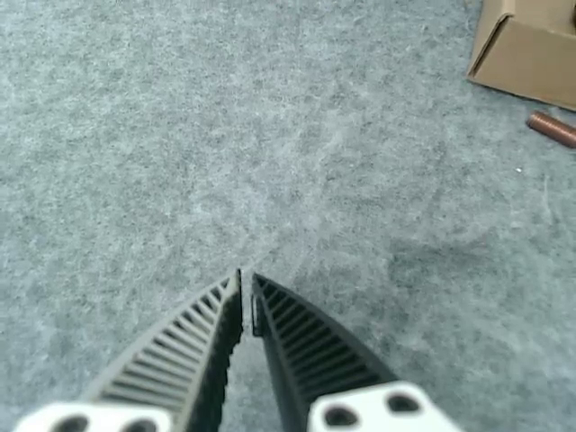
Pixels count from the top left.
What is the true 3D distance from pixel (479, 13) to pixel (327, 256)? approx. 16.0 cm
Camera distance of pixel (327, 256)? approx. 16.6 cm
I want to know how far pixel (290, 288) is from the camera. approx. 16.4 cm
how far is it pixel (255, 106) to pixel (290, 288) approx. 8.7 cm
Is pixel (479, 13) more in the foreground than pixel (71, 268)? no
